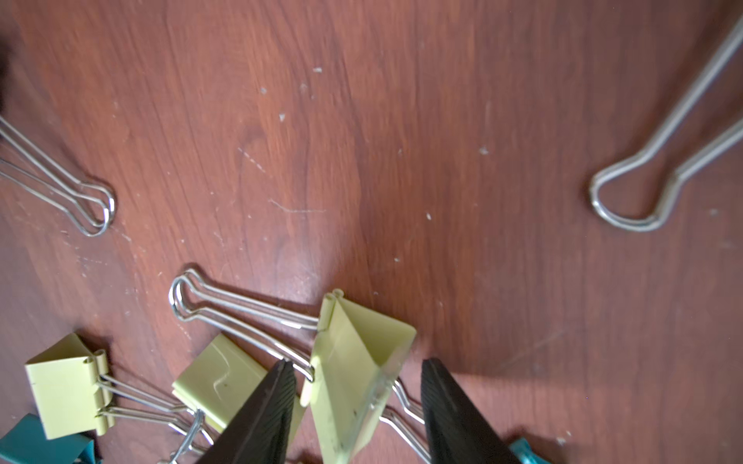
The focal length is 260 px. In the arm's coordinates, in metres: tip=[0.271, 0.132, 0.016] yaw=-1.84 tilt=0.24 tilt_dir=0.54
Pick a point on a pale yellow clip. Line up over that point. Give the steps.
Pale yellow clip: at (361, 337)
Going straight down, the gripper lands at: (362, 376)
Error right in the image ≈ 0.001 m
Error up in the image ≈ 0.023 m
Image right, in the arm's axes = (cos(yaw), sin(yaw)) = (cos(-1.84), sin(-1.84)) = (-0.266, -0.964)
Image up, in the arm's axes = (-sin(yaw), cos(yaw)) = (0.964, -0.266)
Move = error right * image right + error up * image up = 0.001 * (-0.266, -0.964) + 0.023 * (0.964, -0.266) = (0.022, -0.007) m
New position = tip + move = (0.271, 0.132) + (0.022, -0.007) = (0.293, 0.125) m
Distance to move = sqrt(0.022^2 + (-0.007)^2) = 0.023 m
Lined up already (within 0.02 m)? 0.023 >= 0.02, so no
